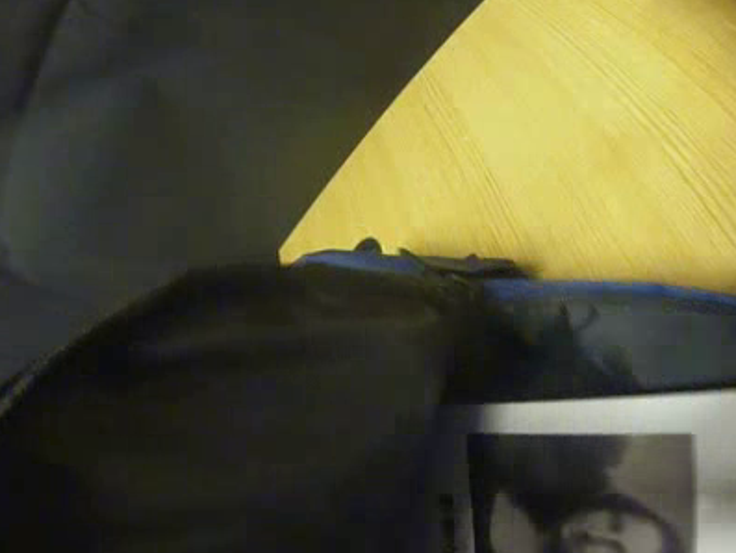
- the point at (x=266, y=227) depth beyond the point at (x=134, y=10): 10.6 inches
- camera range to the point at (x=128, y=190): 20.8 inches
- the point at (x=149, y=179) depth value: 20.9 inches
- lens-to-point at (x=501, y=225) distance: 16.5 inches
